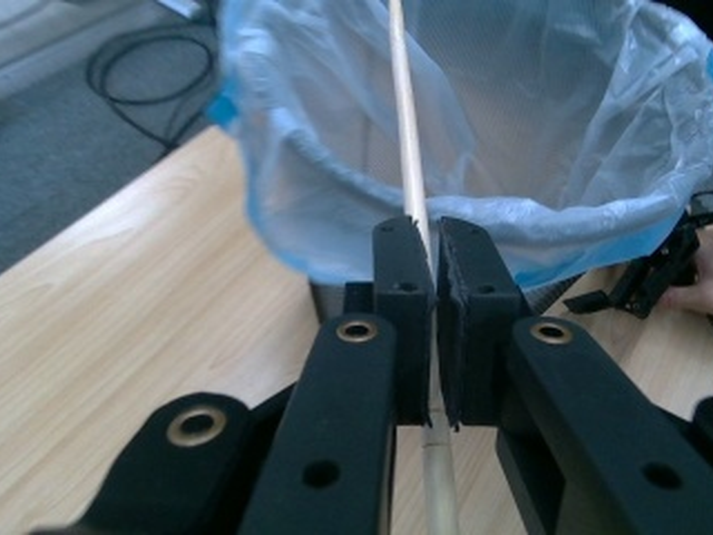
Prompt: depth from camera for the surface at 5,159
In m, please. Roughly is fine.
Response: 1.33

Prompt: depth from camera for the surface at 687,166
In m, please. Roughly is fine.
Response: 0.20

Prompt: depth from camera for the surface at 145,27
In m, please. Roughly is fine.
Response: 1.64

